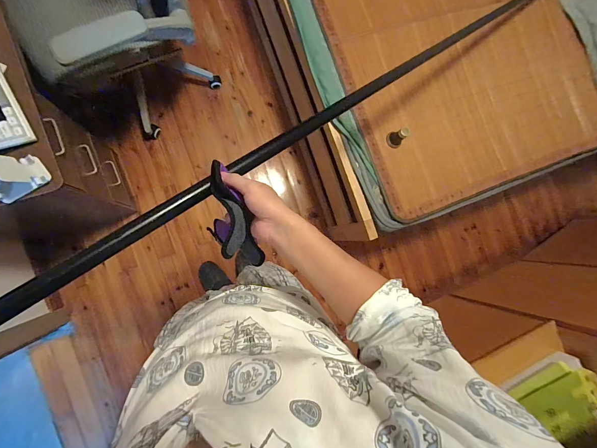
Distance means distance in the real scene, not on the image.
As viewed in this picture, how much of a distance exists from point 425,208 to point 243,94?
3.301ft

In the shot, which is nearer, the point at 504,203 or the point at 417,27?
the point at 417,27

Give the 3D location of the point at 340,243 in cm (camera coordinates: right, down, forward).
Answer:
(22.5, 10.4, 158.2)

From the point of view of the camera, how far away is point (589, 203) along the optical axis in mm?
2109

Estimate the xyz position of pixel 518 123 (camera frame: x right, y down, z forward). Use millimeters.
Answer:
(922, -422, 1246)

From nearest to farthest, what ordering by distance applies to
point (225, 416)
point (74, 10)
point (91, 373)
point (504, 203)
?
1. point (225, 416)
2. point (74, 10)
3. point (91, 373)
4. point (504, 203)

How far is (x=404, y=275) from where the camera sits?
5.466 ft

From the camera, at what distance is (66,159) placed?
0.852 metres

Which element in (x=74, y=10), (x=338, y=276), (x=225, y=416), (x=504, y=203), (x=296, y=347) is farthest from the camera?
(x=504, y=203)

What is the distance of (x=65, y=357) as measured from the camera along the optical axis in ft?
4.030

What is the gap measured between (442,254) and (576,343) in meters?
0.709

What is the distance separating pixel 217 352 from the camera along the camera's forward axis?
325 mm

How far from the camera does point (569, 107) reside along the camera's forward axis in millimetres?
1292

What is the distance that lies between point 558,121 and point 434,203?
72.5 centimetres

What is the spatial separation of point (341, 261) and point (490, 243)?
172.5 centimetres

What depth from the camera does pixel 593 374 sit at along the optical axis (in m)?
0.909

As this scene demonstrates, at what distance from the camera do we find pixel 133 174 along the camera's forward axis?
1.310 m

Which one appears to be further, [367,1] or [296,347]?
[367,1]

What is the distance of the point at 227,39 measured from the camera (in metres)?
1.448

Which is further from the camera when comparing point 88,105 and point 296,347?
point 88,105

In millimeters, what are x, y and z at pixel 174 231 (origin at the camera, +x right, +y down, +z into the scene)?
(-585, 38, 1361)

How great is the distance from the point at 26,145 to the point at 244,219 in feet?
1.908

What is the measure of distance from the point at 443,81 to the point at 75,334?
1.917 meters
